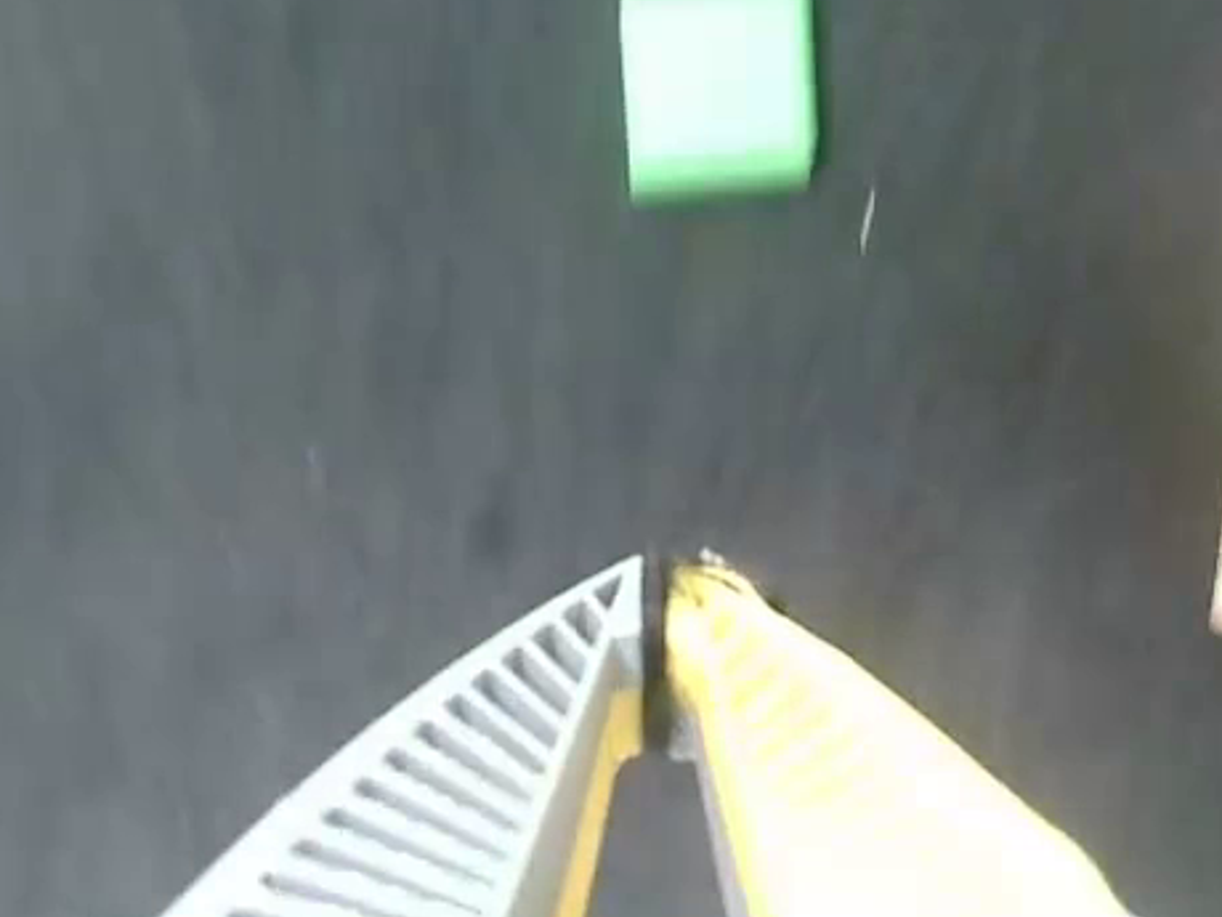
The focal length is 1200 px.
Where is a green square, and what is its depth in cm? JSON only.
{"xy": [721, 86], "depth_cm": 23.0}
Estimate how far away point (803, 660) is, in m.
0.107
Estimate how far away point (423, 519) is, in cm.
24.6
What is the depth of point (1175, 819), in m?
0.236
